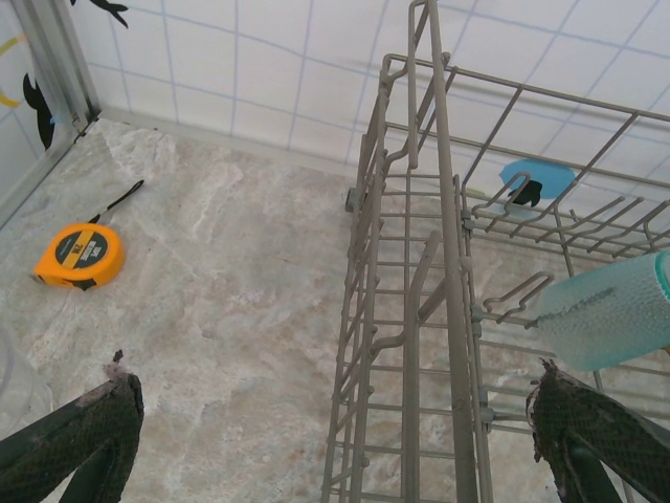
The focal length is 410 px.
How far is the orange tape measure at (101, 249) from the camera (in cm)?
37.6
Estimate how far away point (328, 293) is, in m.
0.391
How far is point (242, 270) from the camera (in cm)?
39.0
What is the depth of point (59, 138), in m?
0.496
